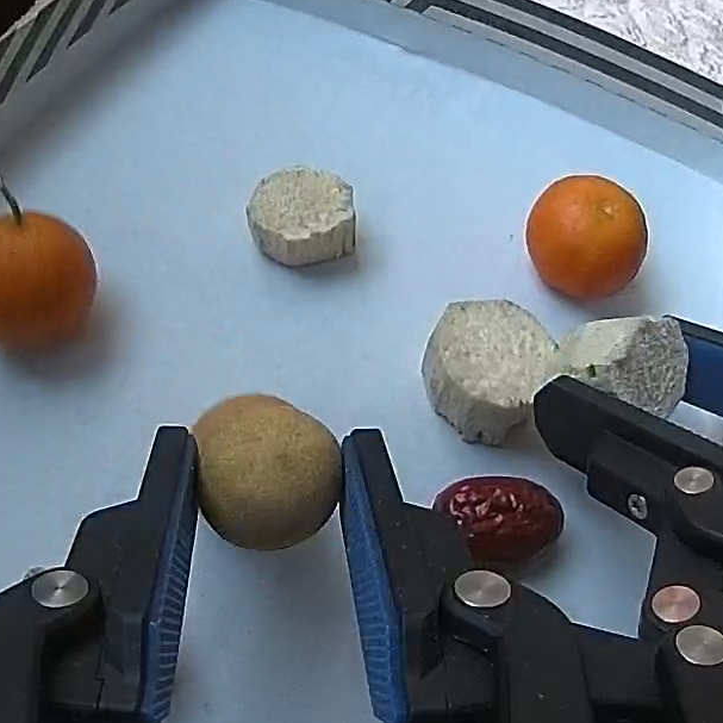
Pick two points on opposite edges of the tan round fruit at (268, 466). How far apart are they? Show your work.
Physical size: about 2.6 cm
Opposite edges: (262, 394), (276, 549)
Size in pixels = sqrt((276 - 262)^2 + (549 - 394)^2) = 156 px
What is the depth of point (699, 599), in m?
0.07
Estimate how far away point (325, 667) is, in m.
0.13
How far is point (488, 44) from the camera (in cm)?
23.9
